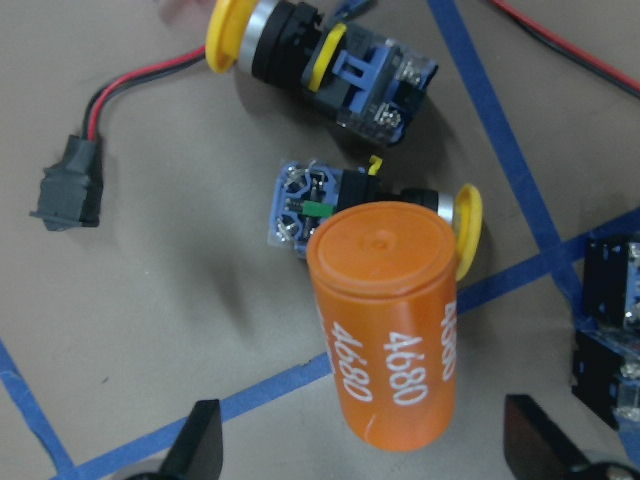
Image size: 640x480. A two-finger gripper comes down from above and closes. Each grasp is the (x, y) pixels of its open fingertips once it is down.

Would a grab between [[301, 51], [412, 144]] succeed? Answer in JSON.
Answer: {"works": true}

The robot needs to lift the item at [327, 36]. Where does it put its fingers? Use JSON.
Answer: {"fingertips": [[329, 156], [392, 28]]}

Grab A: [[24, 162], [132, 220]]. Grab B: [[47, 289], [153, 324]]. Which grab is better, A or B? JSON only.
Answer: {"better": "A", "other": "misses"}

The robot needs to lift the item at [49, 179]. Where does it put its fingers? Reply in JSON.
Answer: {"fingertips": [[44, 132], [134, 162]]}

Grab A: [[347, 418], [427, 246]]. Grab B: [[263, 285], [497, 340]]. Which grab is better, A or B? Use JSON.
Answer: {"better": "B", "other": "too_narrow"}

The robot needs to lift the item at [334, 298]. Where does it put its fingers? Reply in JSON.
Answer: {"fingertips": [[294, 339], [477, 320]]}

